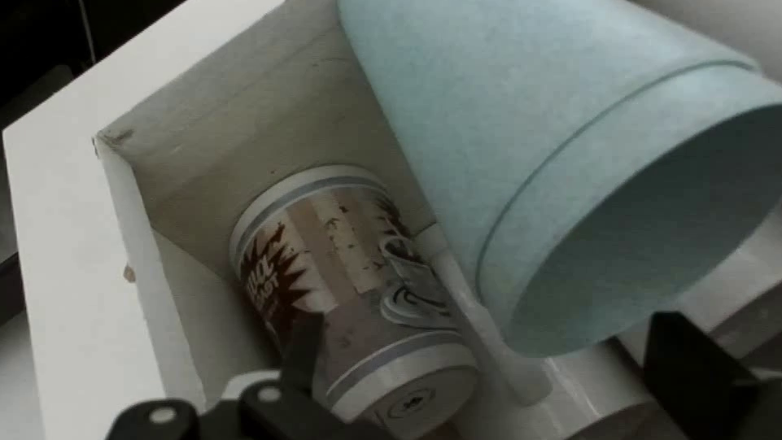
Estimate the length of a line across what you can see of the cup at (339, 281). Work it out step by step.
Physical size ≈ 13.2 cm
Opposite edges: (282, 181), (425, 432)
Apparent size = √((425 − 282)² + (432 − 181)²) = 289 px
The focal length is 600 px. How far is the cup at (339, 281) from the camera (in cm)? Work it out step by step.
Distance from the camera = focal length × physical size ÷ apparent size = 600 × 13.2 ÷ 289 = 27.4 cm
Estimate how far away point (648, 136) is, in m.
0.119
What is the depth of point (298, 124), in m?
0.259
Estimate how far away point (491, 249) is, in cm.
14.1
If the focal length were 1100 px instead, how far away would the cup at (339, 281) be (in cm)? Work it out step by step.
Distance from the camera = focal length × physical size ÷ apparent size = 1100 × 13.2 ÷ 289 = 50.2 cm
